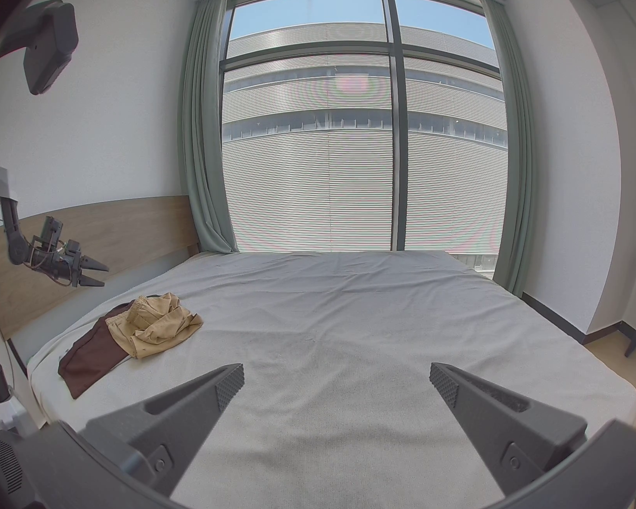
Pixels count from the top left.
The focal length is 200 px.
From the camera, how far is the spot at (297,356), in cm? Just the number.
46.4

Range to the spot at (494,171), in cm? Just the number.
117.2

How far are the spot at (297,356) and the spot at (508,333) from each other, in cm? Just the number.
62.8

In terms of distance from the camera, by what margin does the spot at (387,167) exceed the spot at (481,372), in cm? Just the number.
109.1

Is the spot at (508,333) less than 79 cm away from where the picture was taken? Write 1 for yes and 0 for no.
1

So which is further, the spot at (498,235) or the spot at (262,293)?
spot at (498,235)

distance from the spot at (481,372) to the spot at (262,293), in cm? Just the number.
79.2

